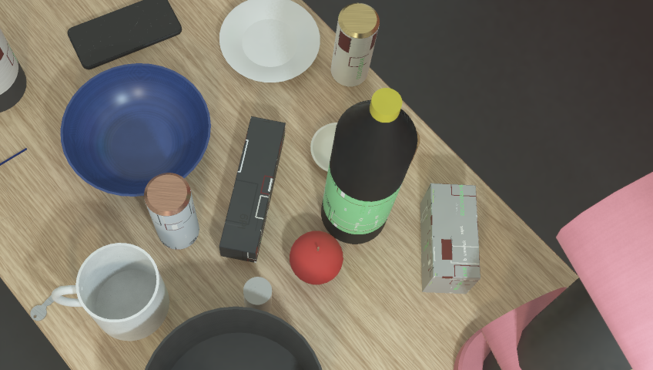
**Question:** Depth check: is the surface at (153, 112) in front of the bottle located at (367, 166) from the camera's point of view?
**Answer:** No.

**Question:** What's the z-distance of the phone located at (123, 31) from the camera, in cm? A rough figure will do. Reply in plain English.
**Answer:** 113 cm.

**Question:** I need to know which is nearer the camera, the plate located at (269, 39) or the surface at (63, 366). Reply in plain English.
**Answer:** I'd say the plate located at (269, 39).

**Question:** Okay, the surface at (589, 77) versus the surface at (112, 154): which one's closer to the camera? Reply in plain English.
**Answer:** The closer one is the surface at (112, 154).

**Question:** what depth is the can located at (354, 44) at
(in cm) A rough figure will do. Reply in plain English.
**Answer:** Its depth is about 102 cm.

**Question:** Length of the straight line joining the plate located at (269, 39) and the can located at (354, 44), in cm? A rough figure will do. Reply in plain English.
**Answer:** Roughly 17 cm in a straight line.

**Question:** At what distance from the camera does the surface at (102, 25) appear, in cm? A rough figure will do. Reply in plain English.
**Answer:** Maybe 113 cm.

